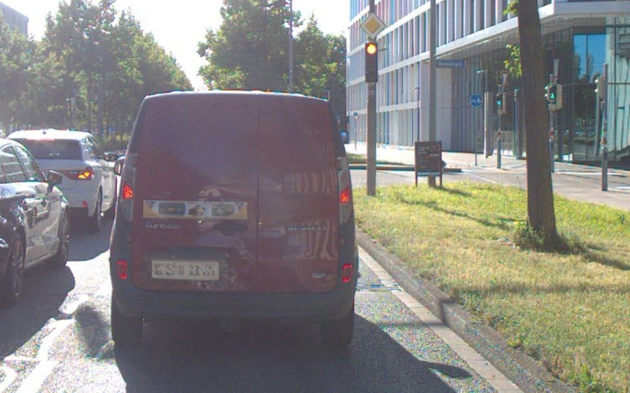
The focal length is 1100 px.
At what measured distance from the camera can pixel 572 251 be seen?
1333cm

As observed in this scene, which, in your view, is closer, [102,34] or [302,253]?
[302,253]

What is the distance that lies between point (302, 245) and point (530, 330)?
1.79 metres

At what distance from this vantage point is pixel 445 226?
1598 centimetres

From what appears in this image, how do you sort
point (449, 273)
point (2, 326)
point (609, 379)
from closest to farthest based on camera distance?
point (609, 379) < point (2, 326) < point (449, 273)

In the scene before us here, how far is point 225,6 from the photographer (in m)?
68.9

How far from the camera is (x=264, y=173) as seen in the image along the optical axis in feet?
24.4

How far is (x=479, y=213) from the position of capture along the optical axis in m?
18.9

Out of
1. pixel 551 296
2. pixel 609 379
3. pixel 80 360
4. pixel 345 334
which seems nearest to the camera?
pixel 609 379

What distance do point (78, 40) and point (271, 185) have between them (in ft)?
200

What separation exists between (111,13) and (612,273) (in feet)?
195

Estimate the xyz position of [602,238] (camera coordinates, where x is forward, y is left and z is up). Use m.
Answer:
(15.69, -4.00, -0.55)

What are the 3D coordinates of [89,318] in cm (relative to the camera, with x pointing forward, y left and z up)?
(900, 184, -95)

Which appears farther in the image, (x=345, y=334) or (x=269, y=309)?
(x=345, y=334)

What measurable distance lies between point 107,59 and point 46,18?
4.76 metres

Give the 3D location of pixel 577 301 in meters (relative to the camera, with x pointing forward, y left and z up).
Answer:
(9.45, -2.19, -0.83)

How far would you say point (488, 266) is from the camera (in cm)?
1142

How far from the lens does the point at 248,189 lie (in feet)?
24.5

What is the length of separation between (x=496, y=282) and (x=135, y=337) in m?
3.88

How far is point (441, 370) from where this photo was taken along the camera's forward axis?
7422 millimetres

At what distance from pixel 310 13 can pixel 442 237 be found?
56024 millimetres

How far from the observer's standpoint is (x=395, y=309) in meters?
9.82
